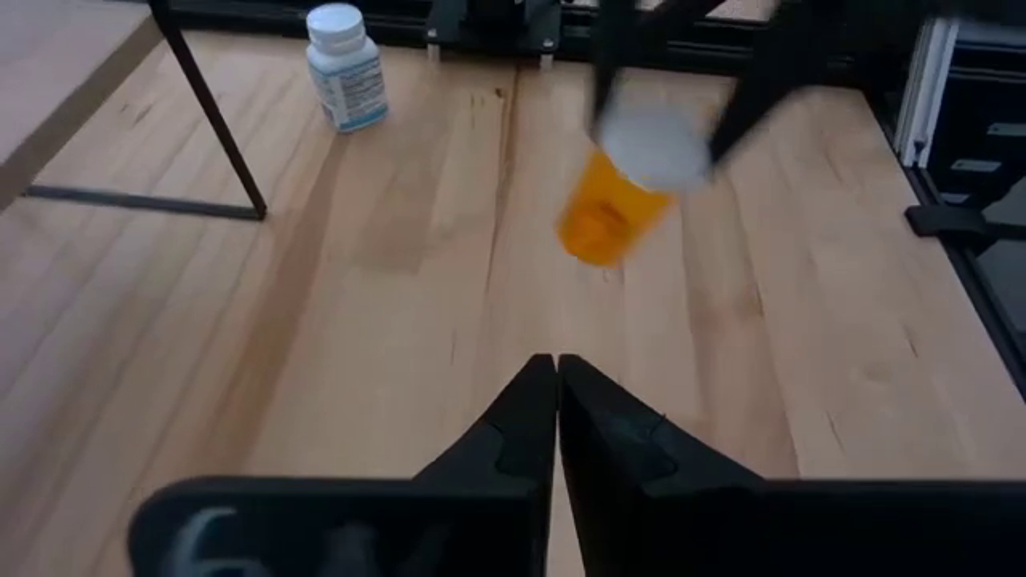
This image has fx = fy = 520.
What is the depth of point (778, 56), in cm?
17.4
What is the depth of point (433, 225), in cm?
37.1
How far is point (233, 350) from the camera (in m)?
0.307
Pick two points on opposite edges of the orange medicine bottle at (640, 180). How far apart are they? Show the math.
Real span: about 7.0 cm
Edge pixels: (605, 265), (670, 110)
Span in the image = sqrt((670 - 605)^2 + (265 - 110)^2) = 168 px
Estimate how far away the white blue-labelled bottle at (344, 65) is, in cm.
38.6
